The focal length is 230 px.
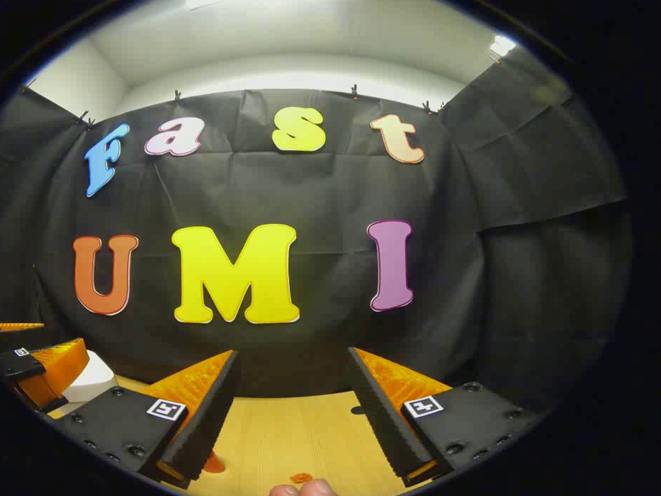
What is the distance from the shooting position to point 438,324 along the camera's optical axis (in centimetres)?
65.8

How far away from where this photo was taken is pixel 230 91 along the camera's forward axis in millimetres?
622

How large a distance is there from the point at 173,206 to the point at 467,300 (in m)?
1.010

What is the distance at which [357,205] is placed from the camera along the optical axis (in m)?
0.655

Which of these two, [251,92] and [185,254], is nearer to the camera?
[185,254]

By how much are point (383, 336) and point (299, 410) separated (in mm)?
369

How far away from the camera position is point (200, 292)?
50.7cm

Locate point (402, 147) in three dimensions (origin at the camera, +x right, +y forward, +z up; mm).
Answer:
(292, 767, 436)

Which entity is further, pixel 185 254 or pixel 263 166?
pixel 263 166

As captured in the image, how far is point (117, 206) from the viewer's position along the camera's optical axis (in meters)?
0.460

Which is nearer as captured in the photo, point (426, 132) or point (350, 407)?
point (350, 407)

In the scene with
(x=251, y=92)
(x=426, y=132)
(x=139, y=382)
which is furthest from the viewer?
(x=426, y=132)

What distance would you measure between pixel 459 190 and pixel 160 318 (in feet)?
3.710

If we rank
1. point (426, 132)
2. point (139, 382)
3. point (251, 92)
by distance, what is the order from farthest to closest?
1. point (426, 132)
2. point (251, 92)
3. point (139, 382)

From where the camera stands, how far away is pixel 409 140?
790 millimetres

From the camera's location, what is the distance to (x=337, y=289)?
1.936ft

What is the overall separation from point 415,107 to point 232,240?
1.076 m

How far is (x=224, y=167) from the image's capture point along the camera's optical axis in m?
0.592

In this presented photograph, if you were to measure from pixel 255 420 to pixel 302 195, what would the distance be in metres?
0.759

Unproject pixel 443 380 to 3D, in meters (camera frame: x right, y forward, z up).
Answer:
(0.468, 0.652, -0.565)

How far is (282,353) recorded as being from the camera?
0.546 meters

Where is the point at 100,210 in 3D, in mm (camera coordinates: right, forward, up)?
(-734, 437, 152)

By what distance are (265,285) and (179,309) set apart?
0.255m
